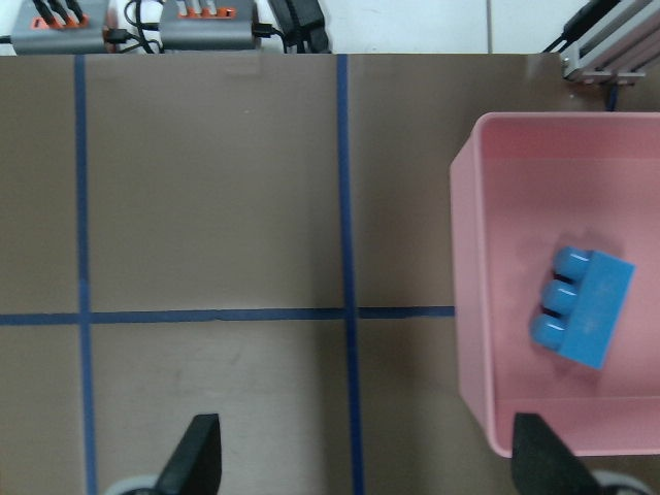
The real-world distance between the spot at (519, 416) and the spot at (393, 273) is approximately 29.6 cm.
The scene depth at the spot at (324, 406) is 43.5 cm.
The nearer to the camera, of the spot at (519, 416) and the spot at (195, 93), is the spot at (519, 416).
Looking through the camera, the spot at (284, 123) is about 44.2 cm away.
The spot at (324, 406) and the spot at (35, 109) sit about 38.5 cm from each other.
